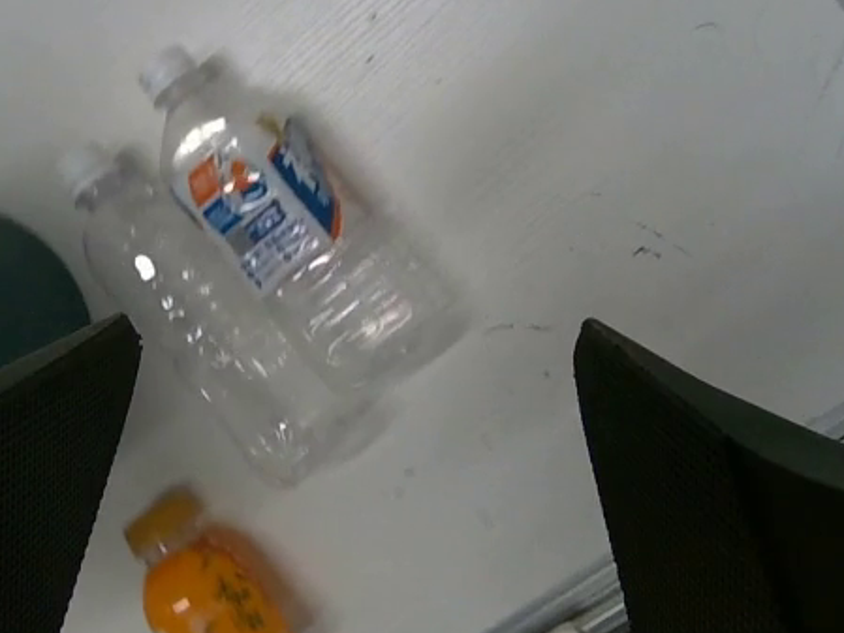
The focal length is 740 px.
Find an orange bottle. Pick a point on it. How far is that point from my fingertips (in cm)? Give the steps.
Where the fingertips would meet: pixel (352, 330), depth ≈ 14.9 cm
Orange bottle: pixel (215, 594), depth ≈ 40.8 cm
Forward = object depth − fingertip depth = 40.8 − 14.9 = 25.9 cm
Right of the fingertips ≈ -8.8 cm
Down from the fingertips ≈ 17.7 cm
Distance = √(forward² + right² + down²) = √(25.9² + (-8.8)² + 17.7²) = 32.6 cm
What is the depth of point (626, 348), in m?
0.12
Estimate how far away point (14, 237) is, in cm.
41.5
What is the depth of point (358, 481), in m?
0.44
